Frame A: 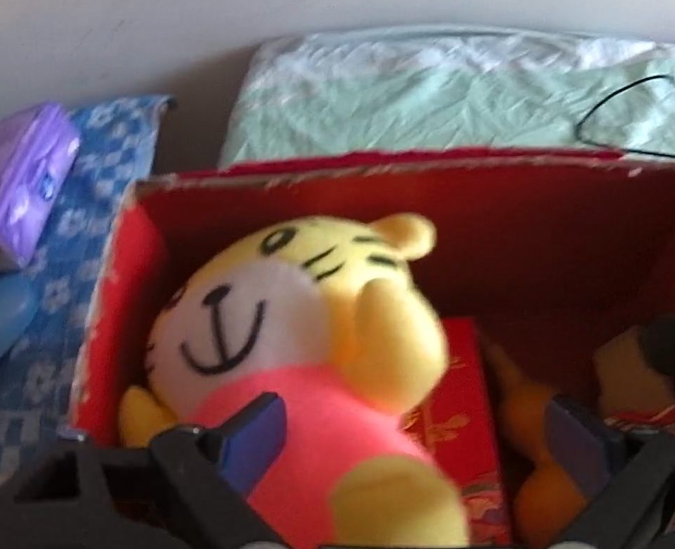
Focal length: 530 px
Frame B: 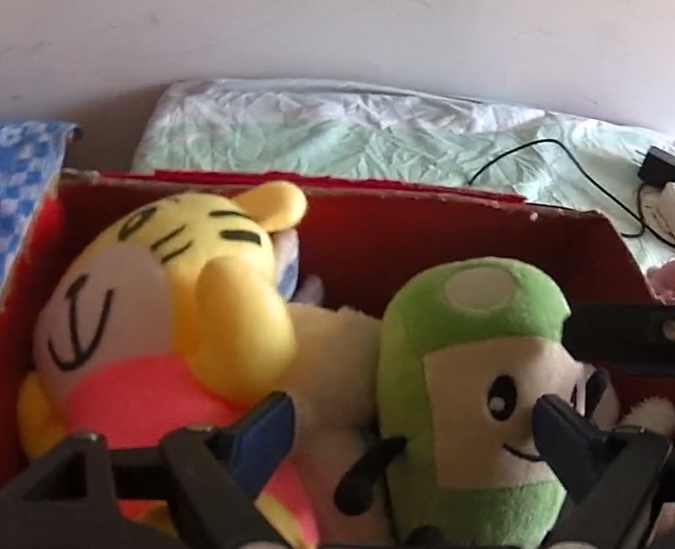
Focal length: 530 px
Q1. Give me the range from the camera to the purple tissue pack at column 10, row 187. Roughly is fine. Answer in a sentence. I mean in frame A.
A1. The purple tissue pack at column 10, row 187 has a depth from the camera of 0.37 m.

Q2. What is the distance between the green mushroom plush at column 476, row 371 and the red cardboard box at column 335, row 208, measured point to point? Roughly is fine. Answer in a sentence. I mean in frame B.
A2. Measured in 3D, the distance from the green mushroom plush at column 476, row 371 to the red cardboard box at column 335, row 208 is 0.12 m.

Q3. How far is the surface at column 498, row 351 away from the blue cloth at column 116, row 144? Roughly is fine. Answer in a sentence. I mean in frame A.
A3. The real-world distance between the surface at column 498, row 351 and the blue cloth at column 116, row 144 is approximately 0.41 m.

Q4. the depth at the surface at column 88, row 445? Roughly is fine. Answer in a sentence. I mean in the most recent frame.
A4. From where the picture was taken, the surface at column 88, row 445 is about 0.09 m away.

